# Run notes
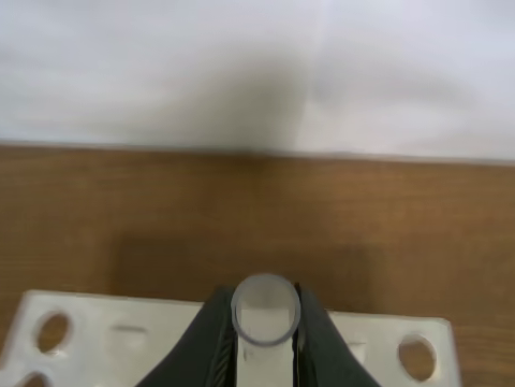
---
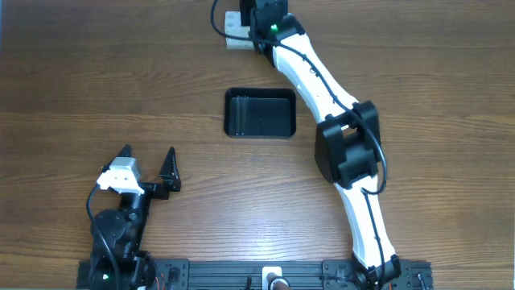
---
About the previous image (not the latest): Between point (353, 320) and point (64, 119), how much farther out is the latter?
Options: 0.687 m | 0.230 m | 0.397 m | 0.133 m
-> 0.133 m
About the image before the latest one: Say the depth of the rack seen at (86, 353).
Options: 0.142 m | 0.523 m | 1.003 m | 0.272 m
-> 0.142 m
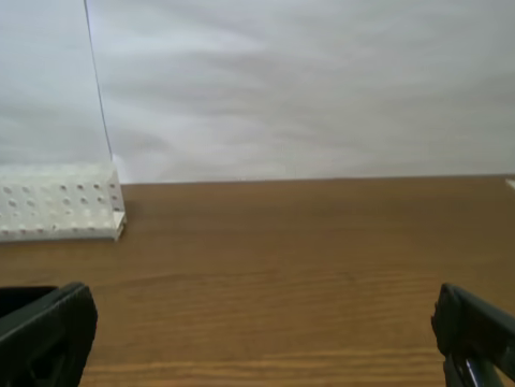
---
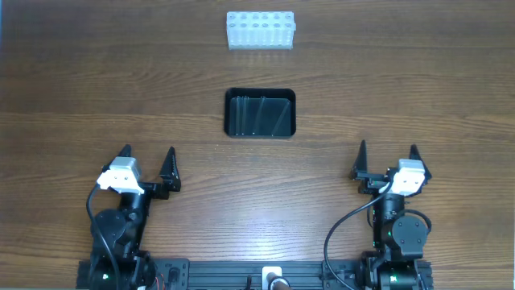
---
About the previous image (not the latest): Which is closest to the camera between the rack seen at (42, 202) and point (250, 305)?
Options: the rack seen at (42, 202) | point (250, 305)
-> point (250, 305)
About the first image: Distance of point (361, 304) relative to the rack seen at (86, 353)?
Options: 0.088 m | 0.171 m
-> 0.171 m
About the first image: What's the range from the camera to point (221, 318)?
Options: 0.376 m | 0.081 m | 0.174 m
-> 0.081 m
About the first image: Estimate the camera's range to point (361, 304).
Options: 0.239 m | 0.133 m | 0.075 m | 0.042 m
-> 0.239 m
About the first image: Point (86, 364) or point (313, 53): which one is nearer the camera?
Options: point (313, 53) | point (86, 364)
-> point (86, 364)
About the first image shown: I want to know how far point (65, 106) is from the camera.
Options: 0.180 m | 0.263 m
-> 0.263 m
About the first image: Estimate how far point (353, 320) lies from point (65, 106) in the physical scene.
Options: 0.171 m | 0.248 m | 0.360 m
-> 0.248 m
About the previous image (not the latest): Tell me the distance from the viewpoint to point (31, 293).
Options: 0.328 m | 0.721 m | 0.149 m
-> 0.328 m
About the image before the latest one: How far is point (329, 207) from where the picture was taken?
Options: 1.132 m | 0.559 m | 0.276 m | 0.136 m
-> 0.559 m
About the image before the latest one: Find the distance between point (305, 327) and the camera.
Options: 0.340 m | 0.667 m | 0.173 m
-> 0.340 m
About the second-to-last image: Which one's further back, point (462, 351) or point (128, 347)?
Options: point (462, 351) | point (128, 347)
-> point (128, 347)
